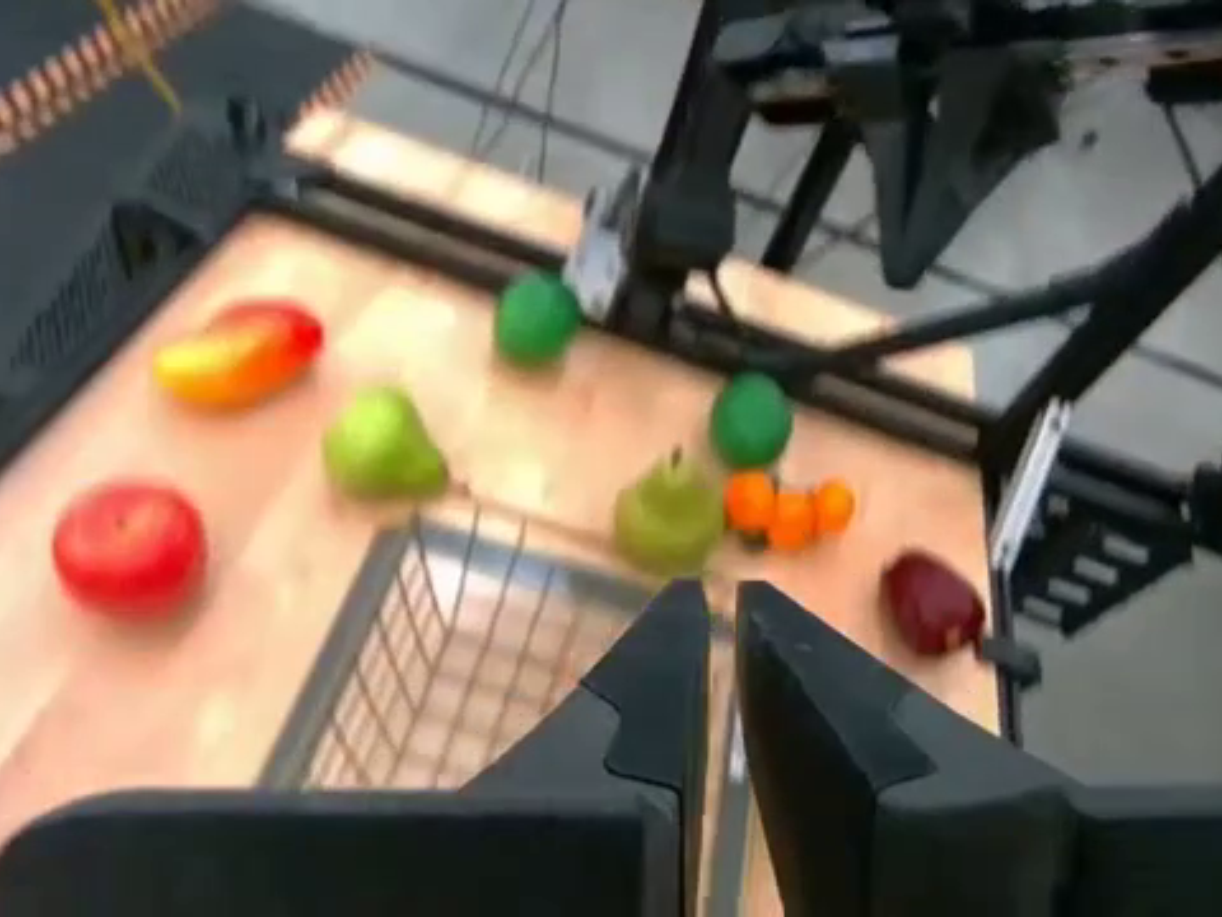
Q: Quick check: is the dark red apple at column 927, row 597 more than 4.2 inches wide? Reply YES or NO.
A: NO
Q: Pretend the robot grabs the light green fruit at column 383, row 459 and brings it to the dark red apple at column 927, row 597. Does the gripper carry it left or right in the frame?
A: right
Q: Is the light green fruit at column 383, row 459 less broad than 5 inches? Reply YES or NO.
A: YES
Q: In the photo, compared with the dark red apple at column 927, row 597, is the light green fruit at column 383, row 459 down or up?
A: up
